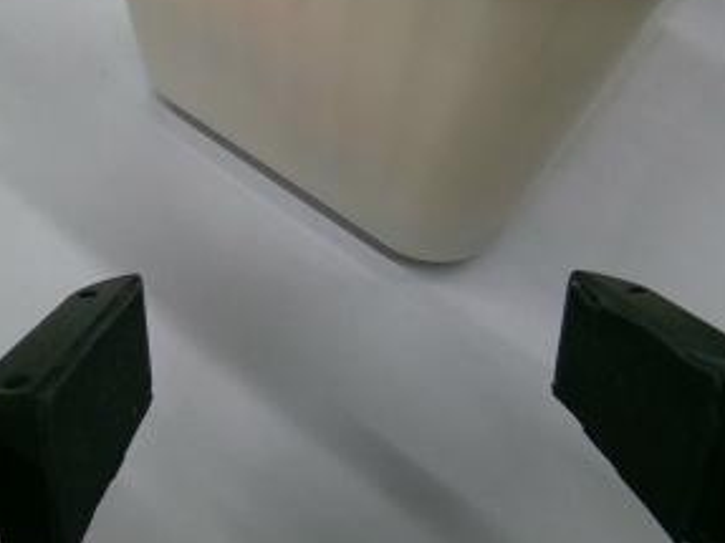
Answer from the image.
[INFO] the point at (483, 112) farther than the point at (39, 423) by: 5.0 centimetres
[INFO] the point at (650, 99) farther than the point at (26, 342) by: 16.5 centimetres
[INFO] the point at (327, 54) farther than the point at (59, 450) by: 5.7 centimetres
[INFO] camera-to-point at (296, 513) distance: 12.1 centimetres
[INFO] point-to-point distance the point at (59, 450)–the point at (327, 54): 9.3 centimetres
